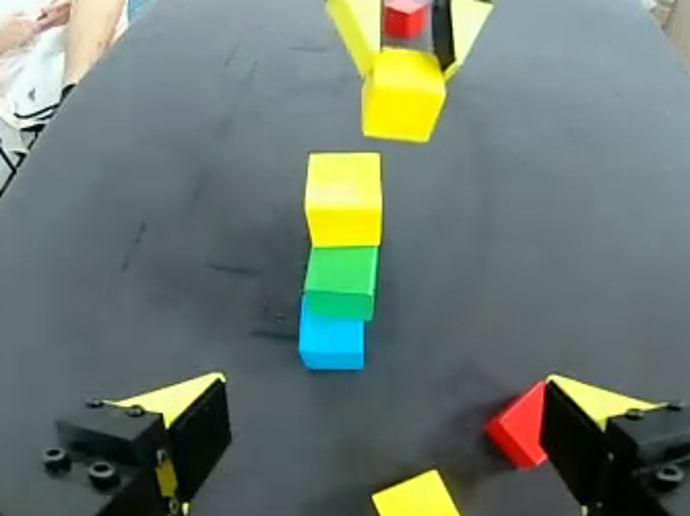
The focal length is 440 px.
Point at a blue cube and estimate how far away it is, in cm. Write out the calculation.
Pixel: (329, 339)
Edge pixels: (299, 334), (361, 337)
Span in pixels = √((361 - 299)² + (337 - 334)²) = 62 px
Real span ≈ 3.0 cm
Distance from the camera = focal length · real span / span in pixels = 440 · 3.0 / 62 = 21.3 cm
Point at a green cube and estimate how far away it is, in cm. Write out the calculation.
Pixel: (343, 275)
Edge pixels: (305, 277), (375, 284)
Span in pixels = √((375 - 305)² + (284 - 277)²) = 70 px
Real span ≈ 3.1 cm
Distance from the camera = focal length · real span / span in pixels = 440 · 3.1 / 70 = 19.5 cm
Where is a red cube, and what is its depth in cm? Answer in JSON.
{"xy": [408, 13], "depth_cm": 37.4}
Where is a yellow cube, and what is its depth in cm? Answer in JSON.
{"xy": [416, 508], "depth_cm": 15.9}
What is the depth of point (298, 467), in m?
0.192
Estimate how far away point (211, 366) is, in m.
0.220
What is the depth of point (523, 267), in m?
0.259
